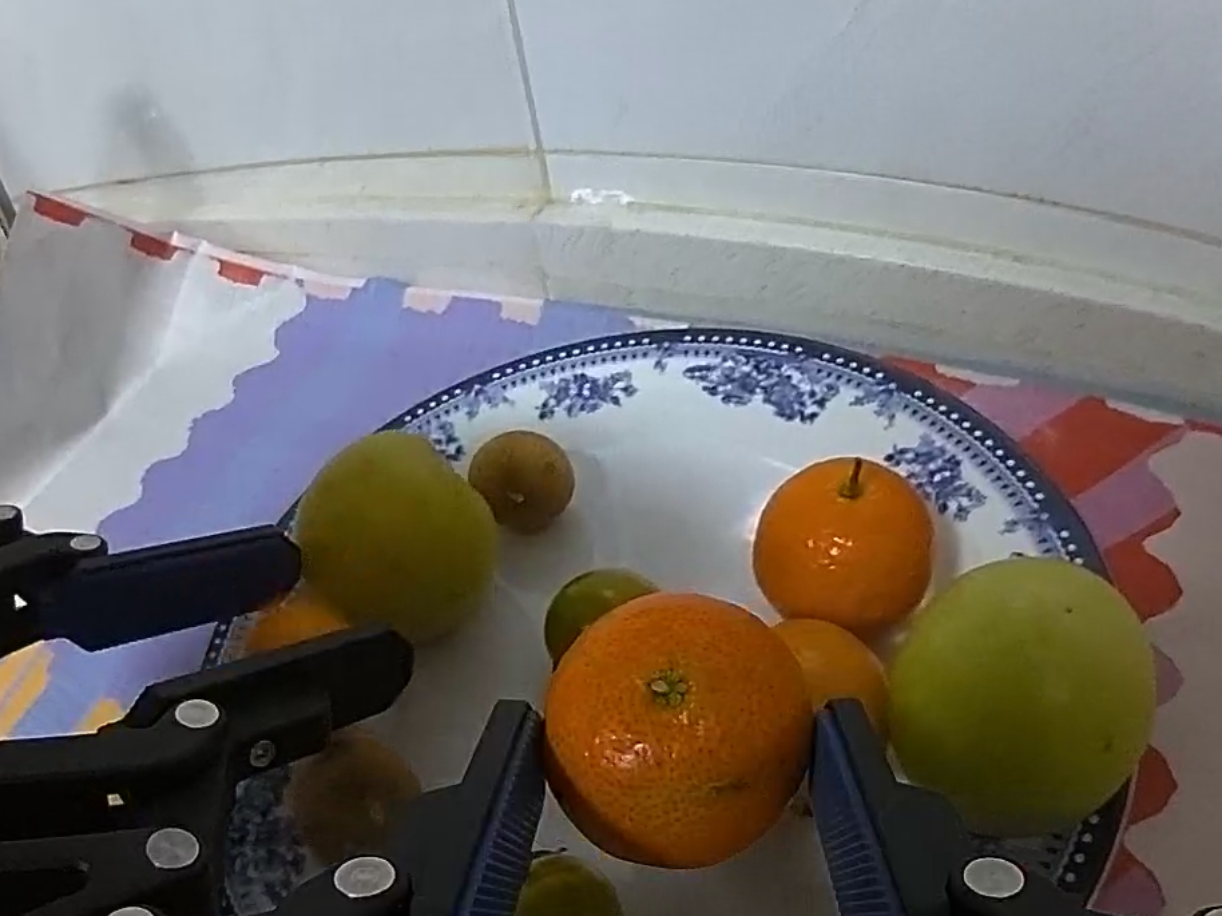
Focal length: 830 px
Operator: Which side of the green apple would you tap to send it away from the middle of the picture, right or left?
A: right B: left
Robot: B
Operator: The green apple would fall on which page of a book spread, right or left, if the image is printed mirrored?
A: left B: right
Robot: A
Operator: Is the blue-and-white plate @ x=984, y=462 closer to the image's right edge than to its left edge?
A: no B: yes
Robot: B
